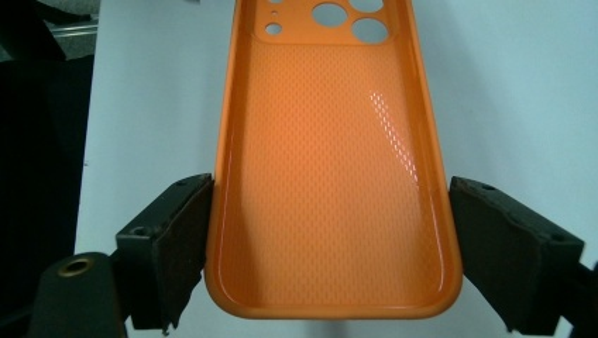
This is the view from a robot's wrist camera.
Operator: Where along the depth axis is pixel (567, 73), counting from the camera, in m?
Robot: Maybe 0.226m.
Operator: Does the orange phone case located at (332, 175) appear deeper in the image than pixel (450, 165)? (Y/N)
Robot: N
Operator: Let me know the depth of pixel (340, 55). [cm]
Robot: Pixel (340, 55) sits about 12.4cm away.
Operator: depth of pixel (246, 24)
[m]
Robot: The camera is 0.131m from pixel (246, 24).
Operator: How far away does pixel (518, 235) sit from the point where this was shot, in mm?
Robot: Close to 64mm.
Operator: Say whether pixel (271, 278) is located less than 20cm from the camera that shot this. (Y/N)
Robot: Y
